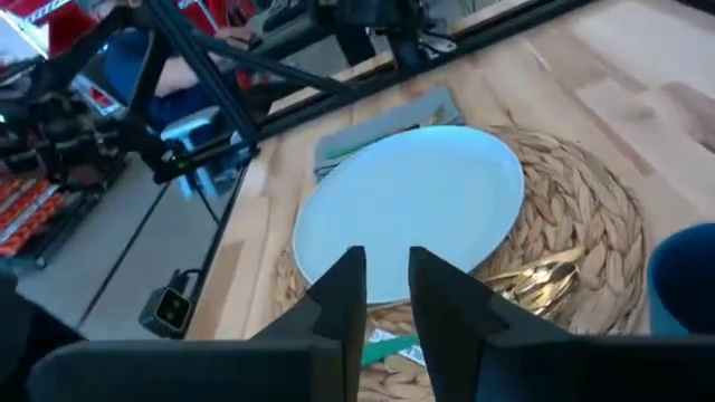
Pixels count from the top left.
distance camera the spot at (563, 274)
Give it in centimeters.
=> The spot at (563, 274) sits about 29 cm away.
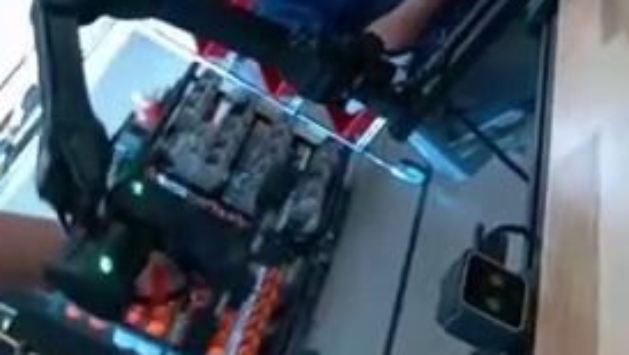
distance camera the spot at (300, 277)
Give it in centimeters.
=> The spot at (300, 277) sits about 369 cm away.
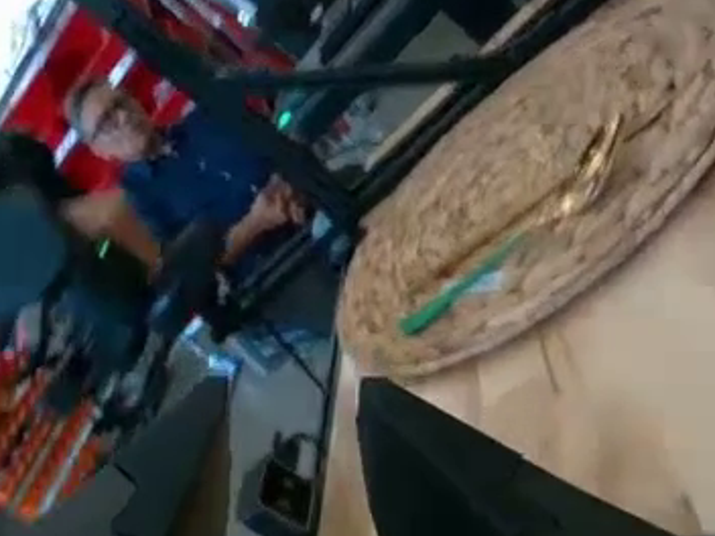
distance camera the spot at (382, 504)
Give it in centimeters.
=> The spot at (382, 504) sits about 9 cm away.
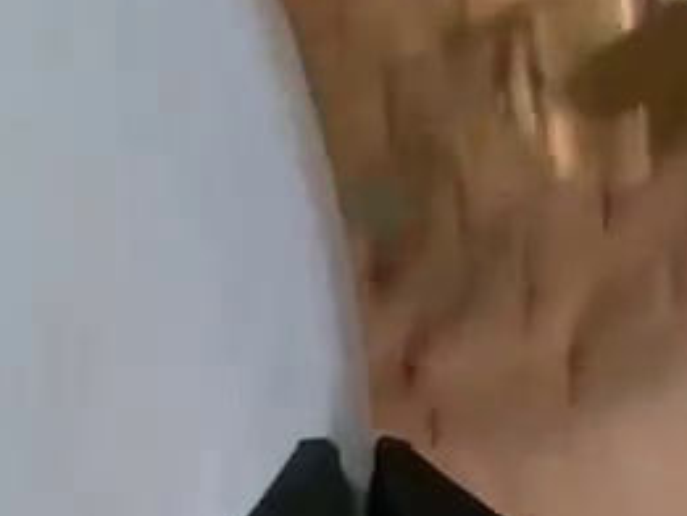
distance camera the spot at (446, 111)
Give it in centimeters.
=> The spot at (446, 111) sits about 21 cm away.
